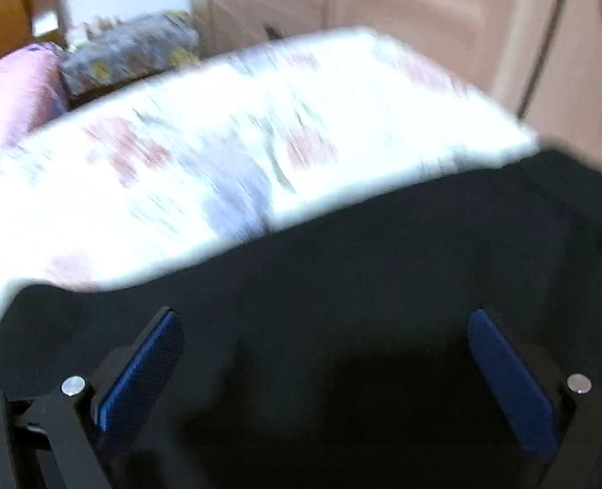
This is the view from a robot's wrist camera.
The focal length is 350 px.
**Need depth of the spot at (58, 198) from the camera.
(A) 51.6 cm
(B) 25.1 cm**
(B)

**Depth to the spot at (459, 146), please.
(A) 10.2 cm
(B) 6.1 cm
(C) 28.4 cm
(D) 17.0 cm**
(C)

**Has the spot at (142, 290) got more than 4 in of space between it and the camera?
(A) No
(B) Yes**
(B)

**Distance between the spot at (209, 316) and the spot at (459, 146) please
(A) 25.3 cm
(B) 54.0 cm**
(A)

